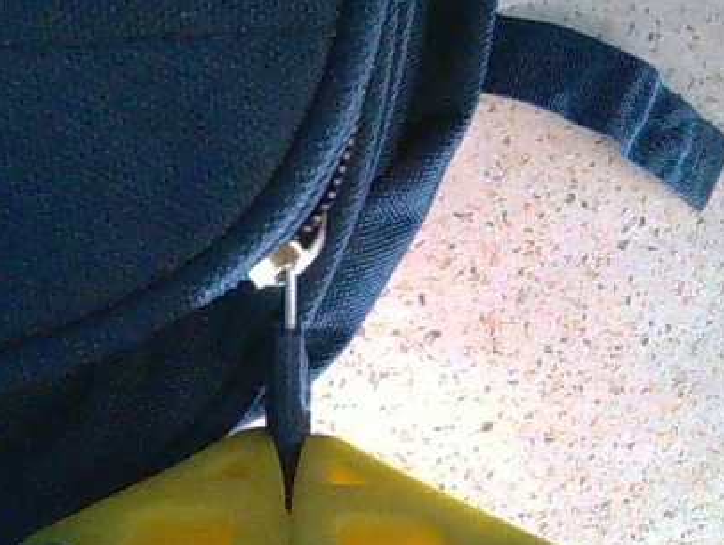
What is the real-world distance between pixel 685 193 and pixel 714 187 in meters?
0.012

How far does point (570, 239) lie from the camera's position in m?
0.218

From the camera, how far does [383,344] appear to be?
198 mm

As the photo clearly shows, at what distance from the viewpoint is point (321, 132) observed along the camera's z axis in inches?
3.65

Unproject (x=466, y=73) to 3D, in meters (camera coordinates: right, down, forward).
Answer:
(0.018, -0.034, 0.120)

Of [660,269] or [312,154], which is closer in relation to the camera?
[312,154]

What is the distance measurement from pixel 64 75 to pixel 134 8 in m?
0.013

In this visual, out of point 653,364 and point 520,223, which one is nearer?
point 520,223

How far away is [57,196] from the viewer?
8.7 centimetres

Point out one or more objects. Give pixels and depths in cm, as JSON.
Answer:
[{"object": "black strap", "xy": [609, 100], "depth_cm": 20.6}, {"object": "backpack", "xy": [31, 65], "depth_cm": 8.4}]

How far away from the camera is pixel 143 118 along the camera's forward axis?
0.088 m

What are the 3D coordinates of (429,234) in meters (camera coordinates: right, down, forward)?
(0.018, -0.011, 0.197)

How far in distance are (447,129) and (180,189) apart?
52 mm

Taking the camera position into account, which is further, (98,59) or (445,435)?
(445,435)

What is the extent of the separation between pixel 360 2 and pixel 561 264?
0.143 meters

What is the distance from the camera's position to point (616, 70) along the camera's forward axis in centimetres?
20.4

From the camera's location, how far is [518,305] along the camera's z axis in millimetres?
215

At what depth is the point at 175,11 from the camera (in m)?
0.086
